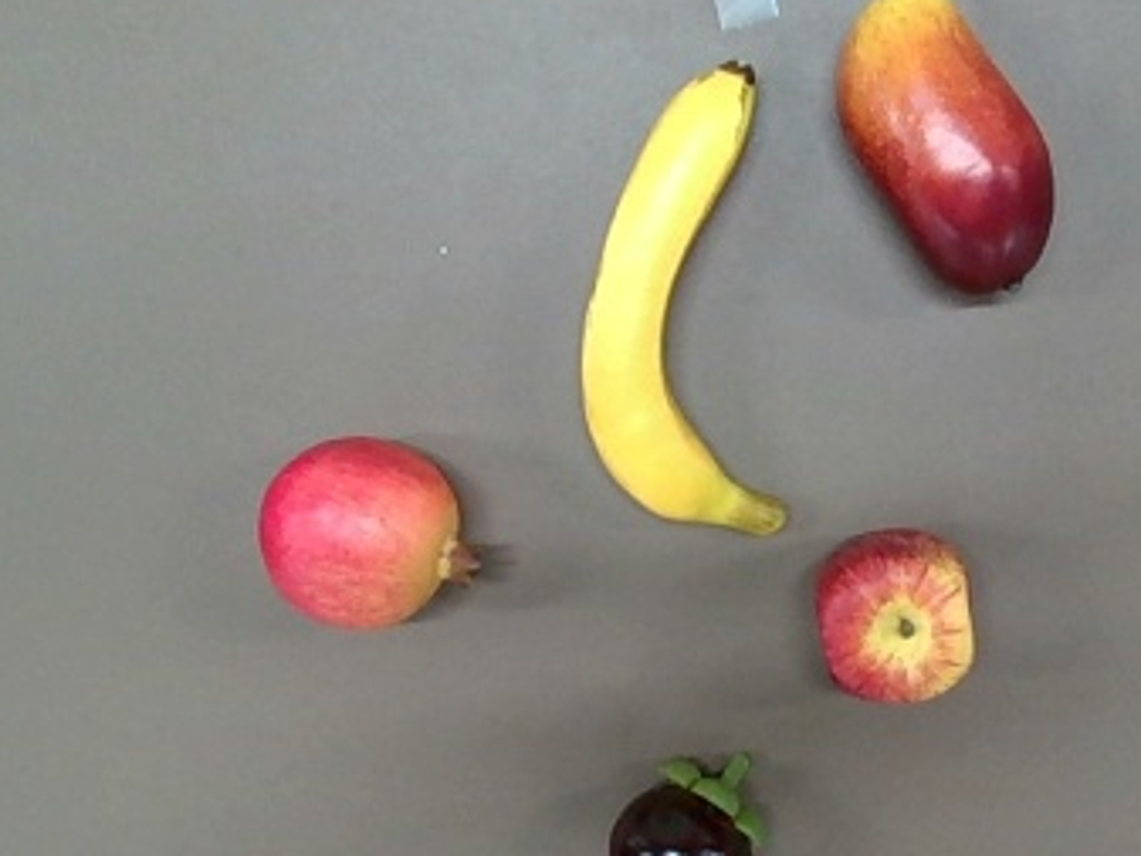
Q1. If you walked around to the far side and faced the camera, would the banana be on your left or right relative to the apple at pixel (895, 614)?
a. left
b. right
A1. b

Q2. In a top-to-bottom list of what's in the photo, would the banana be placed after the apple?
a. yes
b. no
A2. b

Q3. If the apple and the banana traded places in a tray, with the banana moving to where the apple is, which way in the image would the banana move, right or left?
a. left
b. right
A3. b

